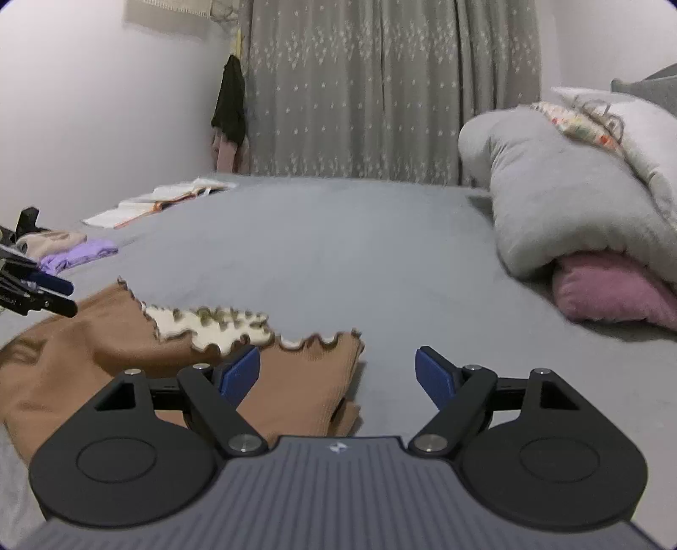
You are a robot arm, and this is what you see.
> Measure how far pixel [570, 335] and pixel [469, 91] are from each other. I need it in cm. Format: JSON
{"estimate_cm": 208.8}
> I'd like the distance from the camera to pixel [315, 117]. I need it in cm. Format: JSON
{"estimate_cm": 219.6}
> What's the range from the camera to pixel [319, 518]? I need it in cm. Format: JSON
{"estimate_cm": 3.8}
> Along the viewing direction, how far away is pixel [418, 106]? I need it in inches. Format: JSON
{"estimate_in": 76.0}
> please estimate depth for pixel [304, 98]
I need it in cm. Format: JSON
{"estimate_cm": 216.1}
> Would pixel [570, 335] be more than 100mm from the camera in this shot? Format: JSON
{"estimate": true}
